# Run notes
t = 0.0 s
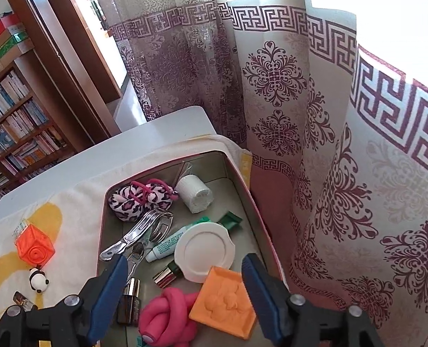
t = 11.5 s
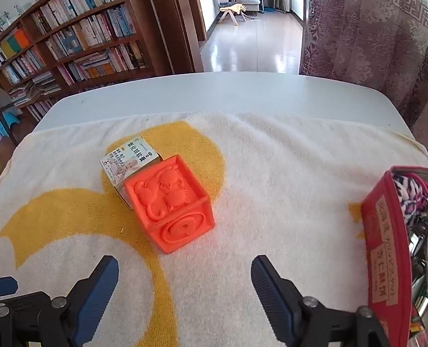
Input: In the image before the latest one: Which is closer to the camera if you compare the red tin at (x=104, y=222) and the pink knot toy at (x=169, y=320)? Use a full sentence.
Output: Of the red tin at (x=104, y=222) and the pink knot toy at (x=169, y=320), the camera is closer to the pink knot toy.
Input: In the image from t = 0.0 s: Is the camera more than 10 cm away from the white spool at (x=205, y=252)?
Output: yes
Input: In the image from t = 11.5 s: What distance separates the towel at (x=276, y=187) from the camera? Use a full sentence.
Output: Looking through the camera, the towel at (x=276, y=187) is about 20.8 cm away.
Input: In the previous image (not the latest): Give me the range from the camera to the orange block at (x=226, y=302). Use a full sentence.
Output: The z-distance from the camera to the orange block at (x=226, y=302) is 15.3 cm.
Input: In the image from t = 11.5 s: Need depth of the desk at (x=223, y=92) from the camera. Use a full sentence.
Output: In camera coordinates, the desk at (x=223, y=92) has a depth of 32.9 cm.
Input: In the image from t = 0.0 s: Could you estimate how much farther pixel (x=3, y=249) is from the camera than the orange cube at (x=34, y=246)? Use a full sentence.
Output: How much farther pixel (x=3, y=249) is than the orange cube at (x=34, y=246) from the camera: 5.7 cm.
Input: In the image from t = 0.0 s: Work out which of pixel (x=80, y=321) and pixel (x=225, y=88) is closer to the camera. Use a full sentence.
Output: In the depth comparison of pixel (x=80, y=321) and pixel (x=225, y=88), the closer one is pixel (x=80, y=321).
